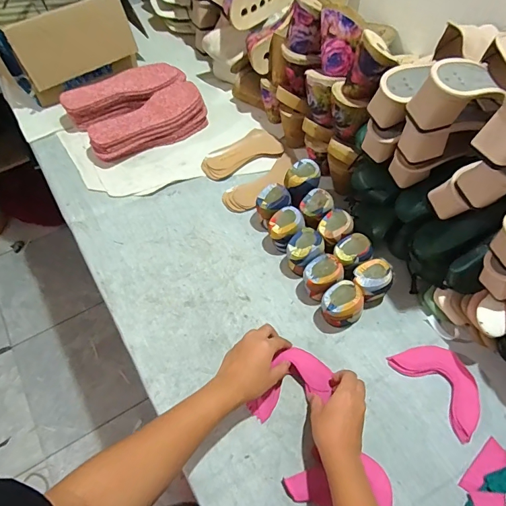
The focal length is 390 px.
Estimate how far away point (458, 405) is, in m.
0.566
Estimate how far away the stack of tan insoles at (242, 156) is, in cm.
78.7
